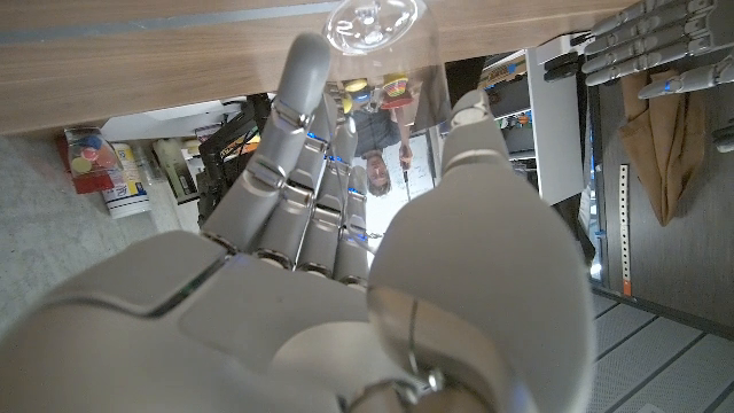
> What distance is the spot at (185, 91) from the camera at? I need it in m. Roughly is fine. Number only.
0.4
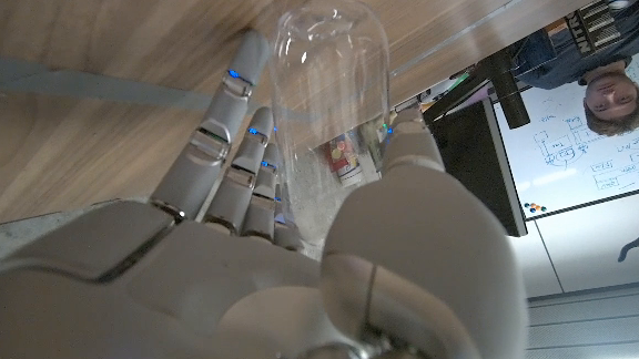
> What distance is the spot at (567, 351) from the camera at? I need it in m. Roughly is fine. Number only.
1.6
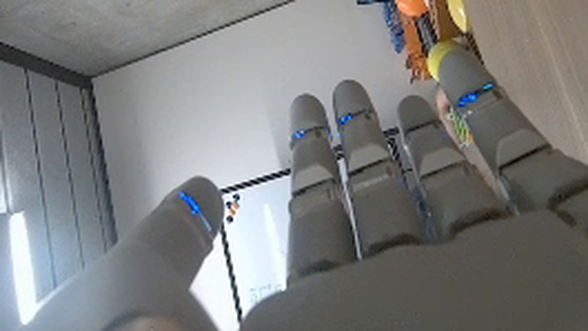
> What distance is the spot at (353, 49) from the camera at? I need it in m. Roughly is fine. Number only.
2.3
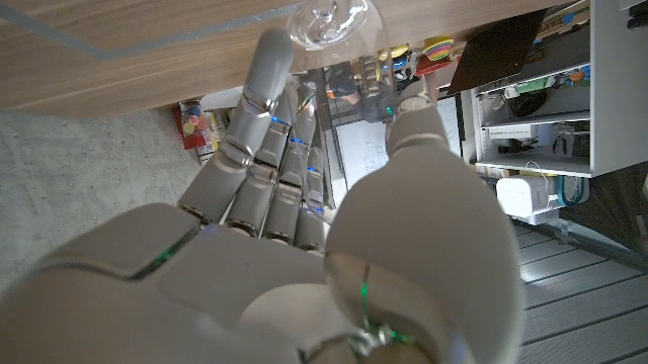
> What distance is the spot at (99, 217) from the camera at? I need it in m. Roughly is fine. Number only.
0.5
